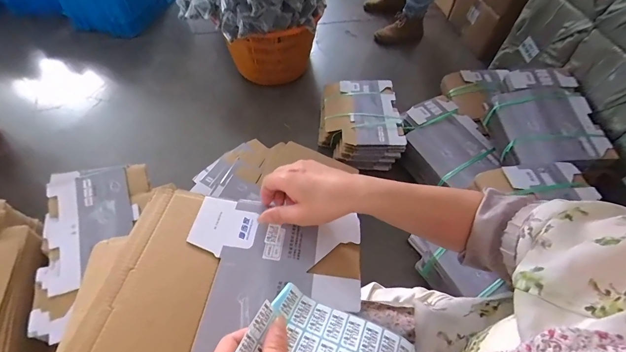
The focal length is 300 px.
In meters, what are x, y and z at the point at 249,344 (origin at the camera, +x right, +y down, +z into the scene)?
(-0.053, 0.141, 0.251)

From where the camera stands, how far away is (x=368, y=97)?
111.7 cm

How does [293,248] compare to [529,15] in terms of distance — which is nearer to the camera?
[293,248]

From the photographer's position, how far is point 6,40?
1.612m

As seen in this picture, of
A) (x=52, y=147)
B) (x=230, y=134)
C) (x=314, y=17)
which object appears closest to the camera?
(x=314, y=17)

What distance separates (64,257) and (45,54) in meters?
1.678

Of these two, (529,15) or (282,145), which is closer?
(282,145)

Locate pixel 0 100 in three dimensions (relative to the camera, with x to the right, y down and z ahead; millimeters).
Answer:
(-1824, -441, 1749)

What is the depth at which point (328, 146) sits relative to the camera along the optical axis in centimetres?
109.1

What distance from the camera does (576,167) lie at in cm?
80.6

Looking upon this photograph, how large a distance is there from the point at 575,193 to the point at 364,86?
28.20 inches

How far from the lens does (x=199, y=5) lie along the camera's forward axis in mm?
1048

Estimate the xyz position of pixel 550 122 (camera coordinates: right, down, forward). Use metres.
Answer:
(0.679, -0.154, 0.858)

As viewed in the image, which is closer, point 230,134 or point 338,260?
point 338,260

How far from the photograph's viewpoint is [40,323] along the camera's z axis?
0.563m

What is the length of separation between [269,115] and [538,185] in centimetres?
111.0

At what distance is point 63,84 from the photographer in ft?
5.845

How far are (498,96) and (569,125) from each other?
0.200 metres

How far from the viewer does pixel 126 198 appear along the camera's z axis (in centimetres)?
70.9

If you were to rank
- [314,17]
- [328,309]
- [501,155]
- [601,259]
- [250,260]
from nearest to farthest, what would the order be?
1. [601,259]
2. [328,309]
3. [250,260]
4. [501,155]
5. [314,17]

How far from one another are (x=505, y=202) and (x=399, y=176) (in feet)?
2.384

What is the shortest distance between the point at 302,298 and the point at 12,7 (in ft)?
7.165

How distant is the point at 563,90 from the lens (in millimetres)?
905
